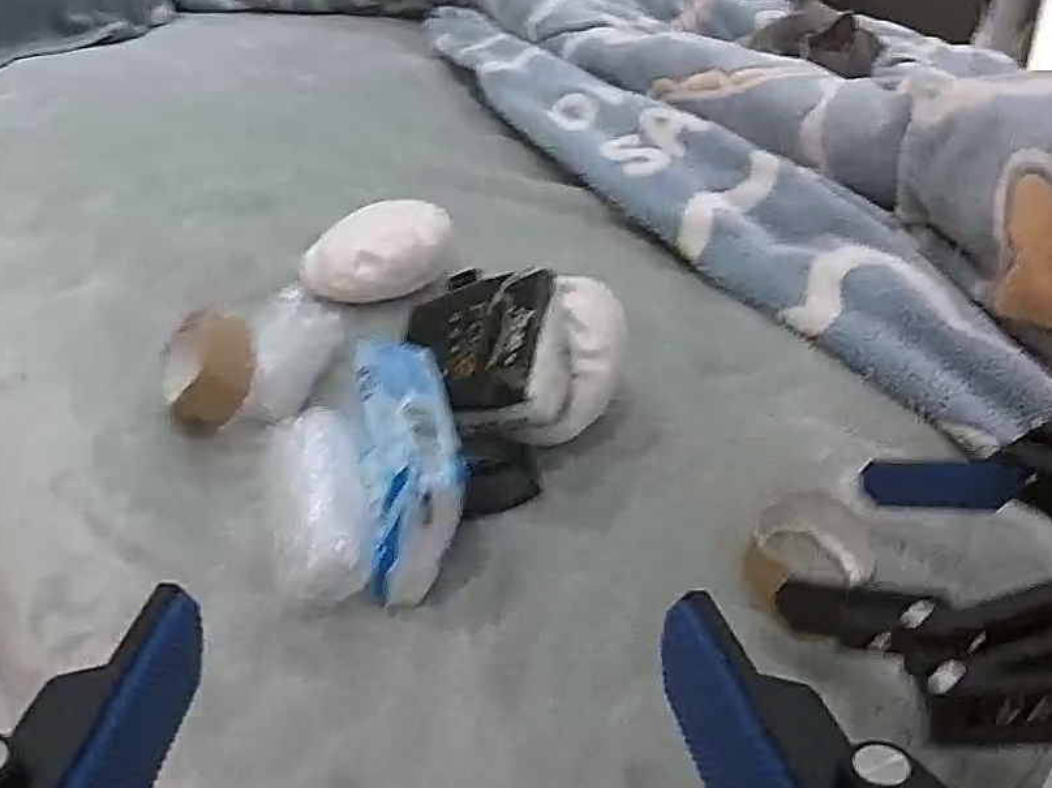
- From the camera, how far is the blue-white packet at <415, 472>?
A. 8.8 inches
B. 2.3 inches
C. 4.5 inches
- A.
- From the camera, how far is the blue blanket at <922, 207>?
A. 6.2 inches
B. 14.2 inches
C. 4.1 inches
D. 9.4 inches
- B.
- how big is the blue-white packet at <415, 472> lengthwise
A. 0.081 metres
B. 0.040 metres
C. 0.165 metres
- A.
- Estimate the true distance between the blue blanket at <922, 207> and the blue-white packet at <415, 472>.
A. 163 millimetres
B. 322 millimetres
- B.
